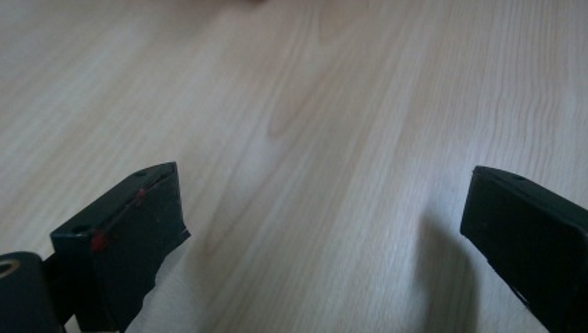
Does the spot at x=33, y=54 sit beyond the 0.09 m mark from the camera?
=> Yes
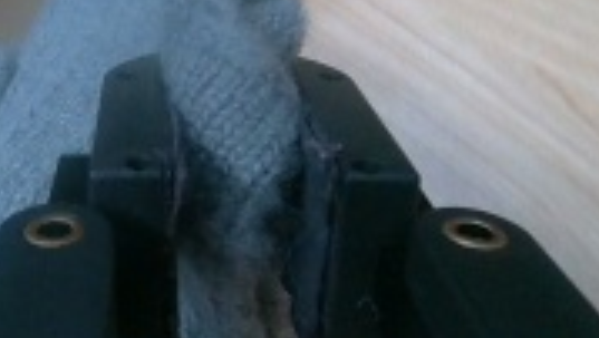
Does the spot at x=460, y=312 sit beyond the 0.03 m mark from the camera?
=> Yes
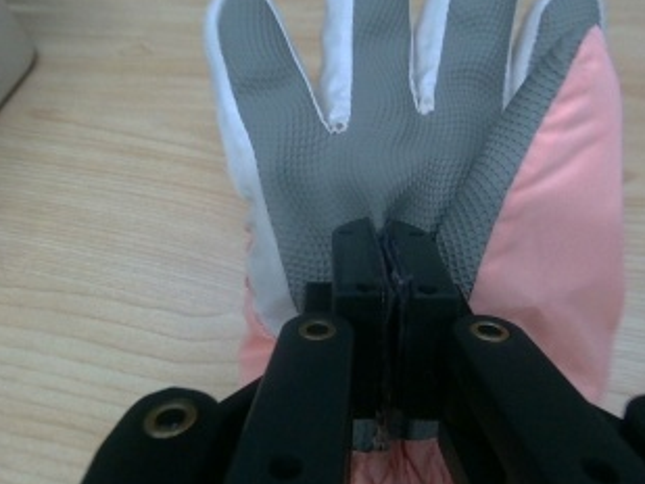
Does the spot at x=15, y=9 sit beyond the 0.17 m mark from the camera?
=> Yes
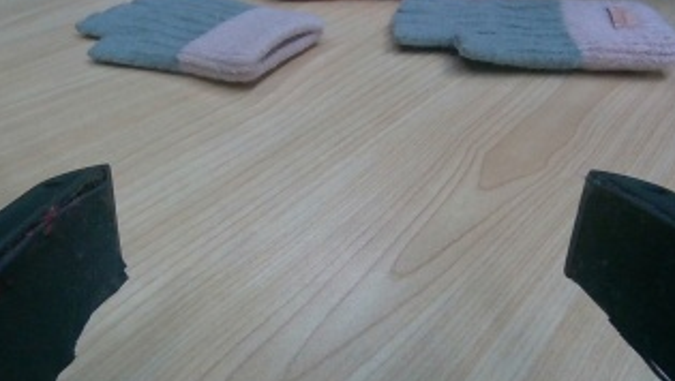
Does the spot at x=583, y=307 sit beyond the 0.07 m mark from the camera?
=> Yes
